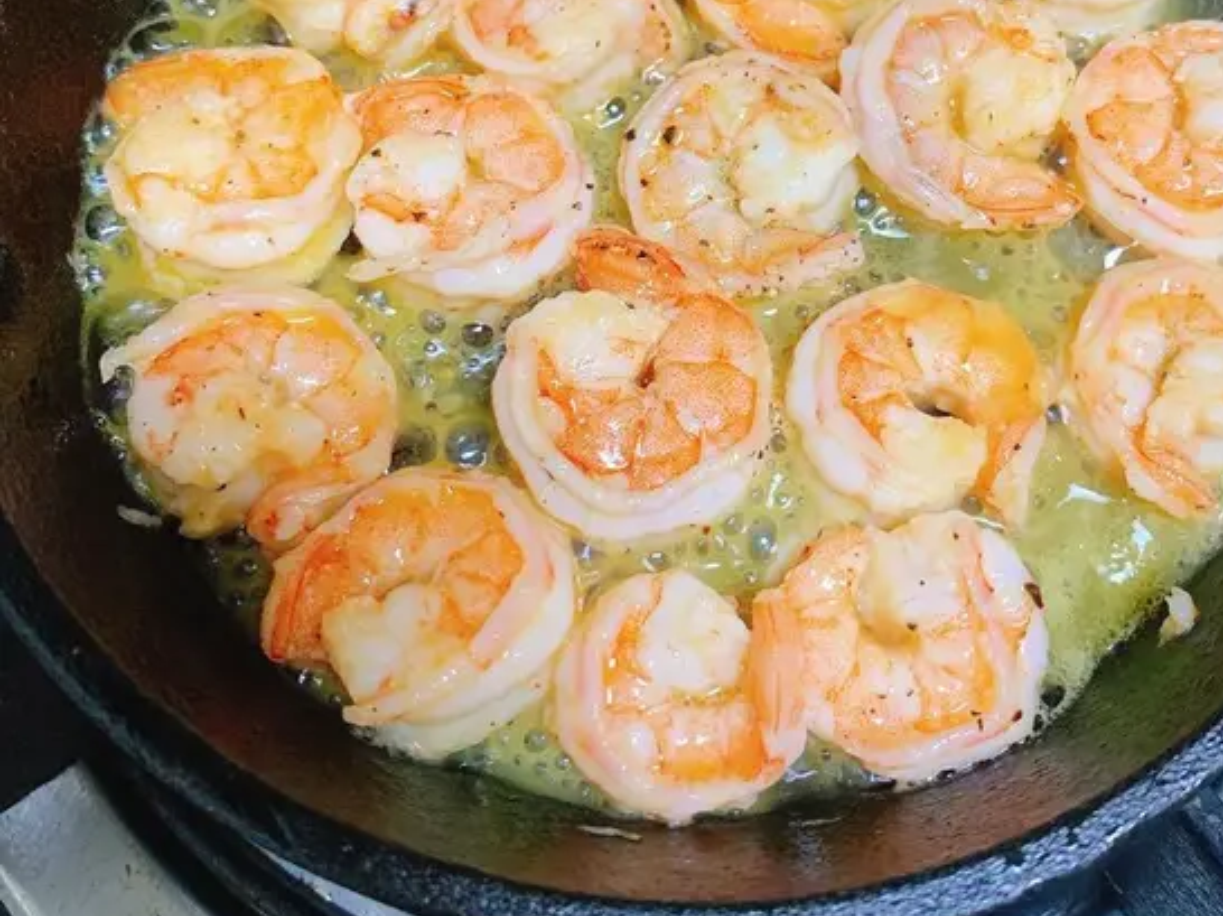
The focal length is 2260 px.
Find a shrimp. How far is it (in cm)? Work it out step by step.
Location: (428, 608)
Edge pixels: (263, 637), (574, 581)
Size in pixels = √((574 − 263)² + (637 − 581)²) = 316 px
True size ≈ 4.7 cm
Depth = focal length × true size / size in pixels = 2260 × 4.7 / 316 = 33.6 cm
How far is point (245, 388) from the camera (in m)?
0.35
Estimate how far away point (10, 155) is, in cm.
36.5
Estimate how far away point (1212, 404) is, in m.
0.36
